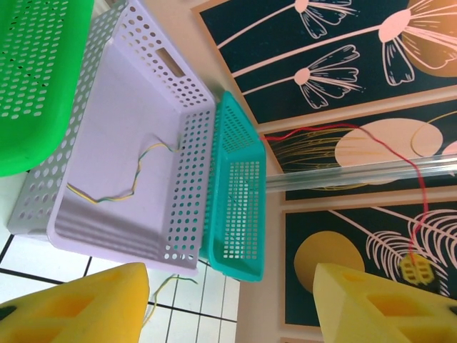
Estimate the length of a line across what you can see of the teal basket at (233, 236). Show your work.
Real span ≈ 35.0 cm
Edge pixels: (231, 276), (240, 106)
Apparent span = √((240 - 231)² + (276 - 106)²) = 170 px
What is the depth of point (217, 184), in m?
0.478
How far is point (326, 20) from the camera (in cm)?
46.9
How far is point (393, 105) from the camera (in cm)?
61.1
